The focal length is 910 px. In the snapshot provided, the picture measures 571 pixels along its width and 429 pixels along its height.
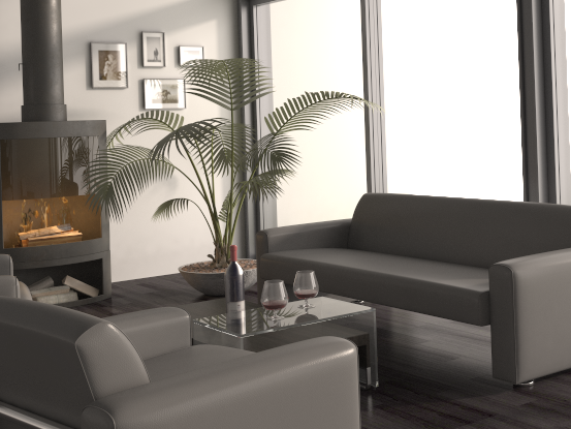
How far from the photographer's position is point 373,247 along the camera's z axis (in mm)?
5569

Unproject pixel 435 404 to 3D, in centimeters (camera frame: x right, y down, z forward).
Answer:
(62, 77, 381)

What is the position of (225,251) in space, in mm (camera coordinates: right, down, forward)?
(-412, 253, 6505)

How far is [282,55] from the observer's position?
26.1ft

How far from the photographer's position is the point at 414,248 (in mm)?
5253

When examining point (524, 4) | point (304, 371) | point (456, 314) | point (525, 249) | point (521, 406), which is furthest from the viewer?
point (524, 4)

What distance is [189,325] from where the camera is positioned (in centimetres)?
329

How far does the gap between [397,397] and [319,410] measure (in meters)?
1.42

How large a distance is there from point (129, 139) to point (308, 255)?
2555 millimetres

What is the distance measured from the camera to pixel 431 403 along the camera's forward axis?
383cm

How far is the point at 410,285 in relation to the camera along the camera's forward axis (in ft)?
14.2

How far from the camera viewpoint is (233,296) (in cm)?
425

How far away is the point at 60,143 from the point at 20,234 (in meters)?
0.66

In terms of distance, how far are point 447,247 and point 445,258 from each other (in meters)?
0.06

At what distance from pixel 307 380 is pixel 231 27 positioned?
18.0 ft

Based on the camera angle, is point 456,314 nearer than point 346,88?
Yes

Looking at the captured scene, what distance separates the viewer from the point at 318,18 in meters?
8.13

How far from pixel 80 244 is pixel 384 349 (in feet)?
8.23

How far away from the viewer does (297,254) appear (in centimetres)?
528

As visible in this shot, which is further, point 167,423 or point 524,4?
point 524,4

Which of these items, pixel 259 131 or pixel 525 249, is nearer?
pixel 525 249

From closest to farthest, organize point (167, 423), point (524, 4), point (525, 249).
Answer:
point (167, 423), point (525, 249), point (524, 4)

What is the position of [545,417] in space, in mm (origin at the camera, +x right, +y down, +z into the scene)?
(1009, 782, 3578)
